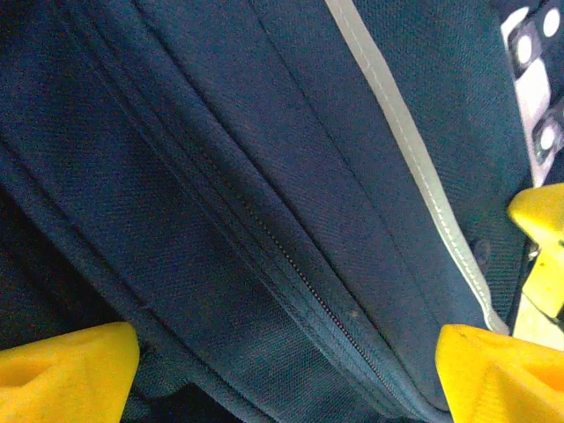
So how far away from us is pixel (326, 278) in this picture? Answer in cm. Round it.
10 centimetres
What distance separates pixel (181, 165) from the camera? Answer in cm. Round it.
8 centimetres
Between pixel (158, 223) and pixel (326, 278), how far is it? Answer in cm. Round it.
5 centimetres
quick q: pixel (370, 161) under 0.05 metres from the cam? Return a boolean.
False
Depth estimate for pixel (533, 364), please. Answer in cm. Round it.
7 centimetres
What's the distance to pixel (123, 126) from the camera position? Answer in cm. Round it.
8 centimetres
